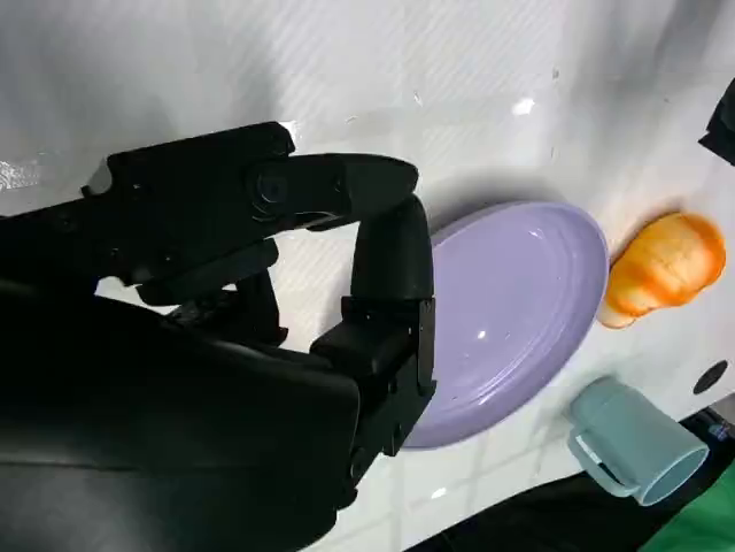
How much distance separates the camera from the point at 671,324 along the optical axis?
44.2cm

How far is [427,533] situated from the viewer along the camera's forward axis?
460 mm

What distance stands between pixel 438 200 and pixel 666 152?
0.591 feet

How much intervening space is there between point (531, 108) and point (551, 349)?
0.585 ft

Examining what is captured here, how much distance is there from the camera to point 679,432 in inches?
14.94

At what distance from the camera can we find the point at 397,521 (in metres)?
0.418

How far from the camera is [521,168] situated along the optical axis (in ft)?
0.839

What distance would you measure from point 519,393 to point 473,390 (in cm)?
3.7

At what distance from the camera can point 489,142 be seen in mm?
237

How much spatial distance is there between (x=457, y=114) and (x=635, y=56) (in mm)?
118

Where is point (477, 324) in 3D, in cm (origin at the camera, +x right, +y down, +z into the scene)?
(7.3, 3.0, 30.3)

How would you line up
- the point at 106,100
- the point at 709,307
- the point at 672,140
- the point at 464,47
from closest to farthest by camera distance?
the point at 106,100, the point at 464,47, the point at 672,140, the point at 709,307

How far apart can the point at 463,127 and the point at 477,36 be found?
4.1 centimetres

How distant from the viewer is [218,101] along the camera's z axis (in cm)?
17.3

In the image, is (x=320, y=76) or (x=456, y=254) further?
(x=456, y=254)

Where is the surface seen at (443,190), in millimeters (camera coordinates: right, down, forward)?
(40, -48, 241)

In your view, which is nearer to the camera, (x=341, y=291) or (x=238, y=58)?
(x=238, y=58)

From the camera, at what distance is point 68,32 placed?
14.5 centimetres

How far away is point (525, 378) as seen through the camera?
340 mm

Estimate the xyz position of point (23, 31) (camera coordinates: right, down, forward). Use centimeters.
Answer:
(-10.8, -7.8, 14.0)

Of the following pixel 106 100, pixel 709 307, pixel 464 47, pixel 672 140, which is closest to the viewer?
pixel 106 100

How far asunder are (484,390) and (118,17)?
0.305m

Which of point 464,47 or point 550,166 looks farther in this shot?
point 550,166
